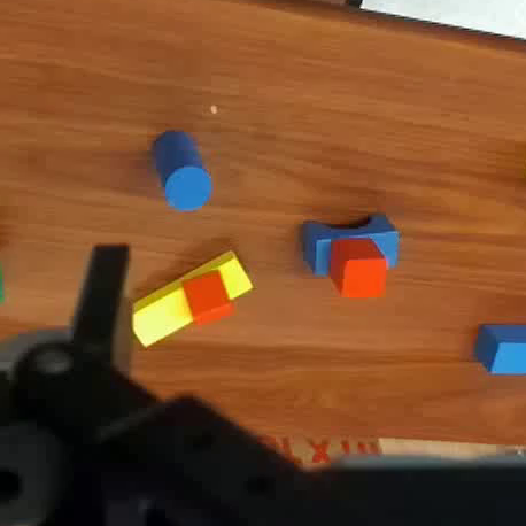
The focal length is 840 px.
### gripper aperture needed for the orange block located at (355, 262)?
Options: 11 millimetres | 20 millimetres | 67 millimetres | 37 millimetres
37 millimetres

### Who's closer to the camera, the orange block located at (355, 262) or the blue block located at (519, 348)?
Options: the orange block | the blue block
the orange block

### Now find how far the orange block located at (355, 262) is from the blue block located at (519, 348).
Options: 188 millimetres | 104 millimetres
188 millimetres

